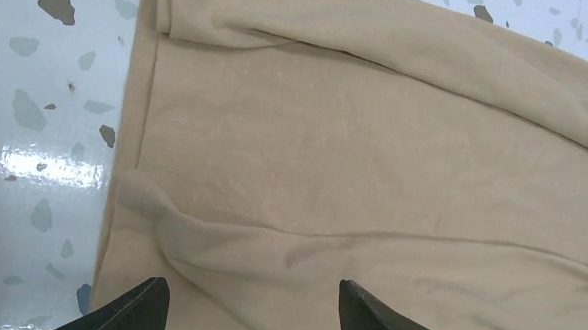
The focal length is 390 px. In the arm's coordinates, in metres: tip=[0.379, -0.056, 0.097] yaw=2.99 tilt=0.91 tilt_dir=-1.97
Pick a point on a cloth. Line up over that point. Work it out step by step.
Cloth: at (324, 132)
Where the gripper would land: (213, 268)
Gap right in the image: about 0.071 m
Gap up in the image: about 0.087 m
Image right, in the arm's axes = (cos(yaw), sin(yaw)) = (cos(2.99), sin(2.99)) = (-0.989, 0.151)
Image up, in the arm's axes = (-sin(yaw), cos(yaw)) = (-0.151, -0.989)
Move = gap right * image right + gap up * image up = 0.071 * (-0.989, 0.151) + 0.087 * (-0.151, -0.989) = (-0.083, -0.075) m
Goal = tip + move = (0.379, -0.056) + (-0.083, -0.075) = (0.296, -0.131) m
Length of the move = sqrt((-0.083)^2 + (-0.075)^2) = 0.112 m
Lined up to begin with (within 0.02 m)? 0.112 >= 0.02, so no
